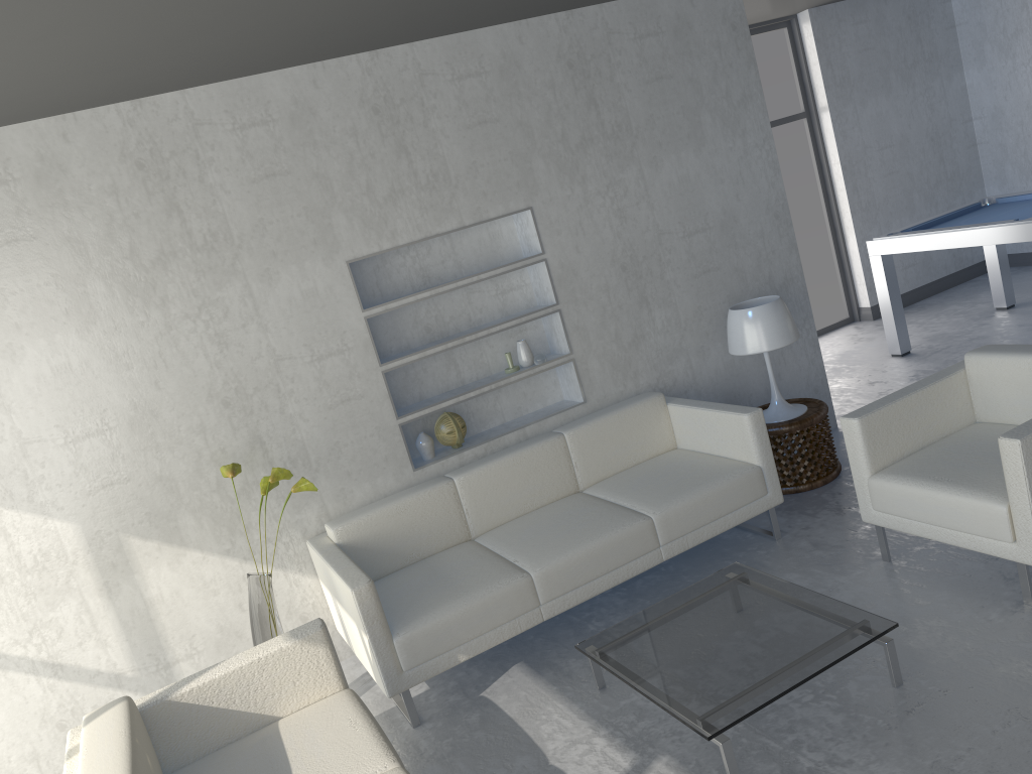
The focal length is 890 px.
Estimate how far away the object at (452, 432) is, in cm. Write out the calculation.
Endpoints: (453, 412), (453, 448)
Physical span ~ 17.2 cm
Apparent span = 448 - 412 = 36 px
Depth = focal length * physical span / apparent span = 890 * 17.2 / 36 = 425.2 cm
